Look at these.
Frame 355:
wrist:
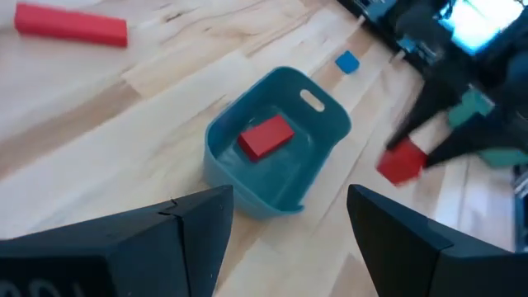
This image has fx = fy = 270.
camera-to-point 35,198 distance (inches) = 7.8
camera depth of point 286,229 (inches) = 10.5
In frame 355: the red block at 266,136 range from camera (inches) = 11.4
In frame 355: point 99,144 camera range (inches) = 9.2
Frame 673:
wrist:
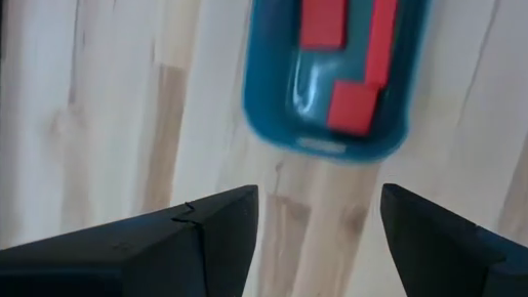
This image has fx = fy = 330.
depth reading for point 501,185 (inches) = 8.7
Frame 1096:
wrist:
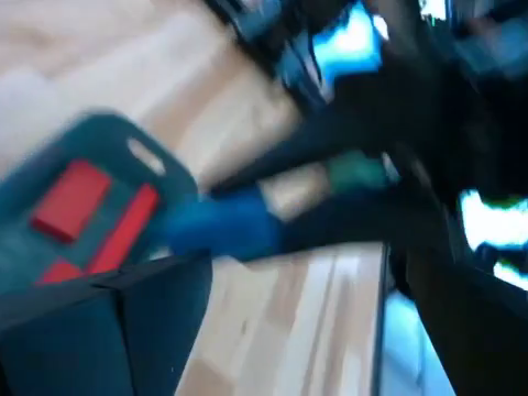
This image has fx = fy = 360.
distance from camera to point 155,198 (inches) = 11.9
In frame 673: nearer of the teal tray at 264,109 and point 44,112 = teal tray at 264,109
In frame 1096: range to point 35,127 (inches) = 11.5
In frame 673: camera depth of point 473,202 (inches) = 9.0
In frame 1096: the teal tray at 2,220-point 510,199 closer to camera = point 510,199
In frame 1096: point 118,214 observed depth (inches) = 11.9
